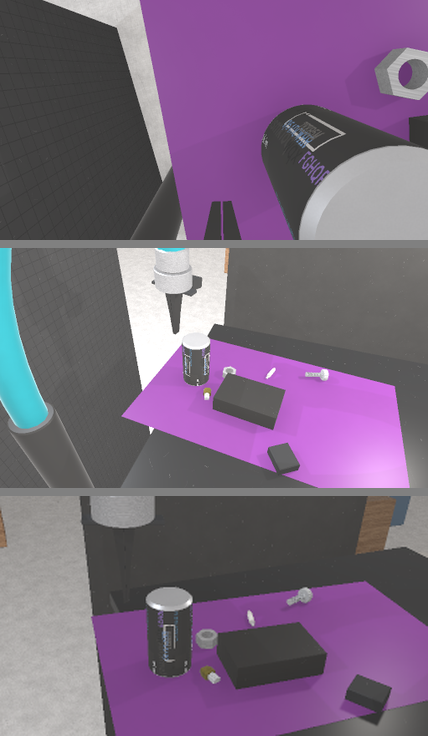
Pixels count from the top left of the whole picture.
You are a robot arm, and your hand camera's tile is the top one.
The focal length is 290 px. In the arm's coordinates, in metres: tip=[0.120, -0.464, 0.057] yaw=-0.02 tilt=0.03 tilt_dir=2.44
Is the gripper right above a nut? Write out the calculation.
Nut: pixel (418, 77)
Spot straight below the gripper: (224, 140)
Gap right in the image ~ 0.137 m
Gap up in the image ~ 0.046 m
Image right, in the arm's axes = (cos(yaw), sin(yaw)) = (cos(-0.02), sin(-0.02)) = (1.000, -0.020)
Image up, in the arm's axes = (-sin(yaw), cos(yaw)) = (0.020, 1.000)
Move = gap right * image right + gap up * image up = 0.137 * (1.000, -0.020) + 0.046 * (0.020, 1.000) = (0.138, 0.043) m
New position = tip + move = (0.120, -0.464) + (0.138, 0.043) = (0.258, -0.421) m
Distance to move = sqrt(0.138**2 + 0.043**2) = 0.145 m
Lined up (within 0.02 m)? 0.145 >= 0.02, so no
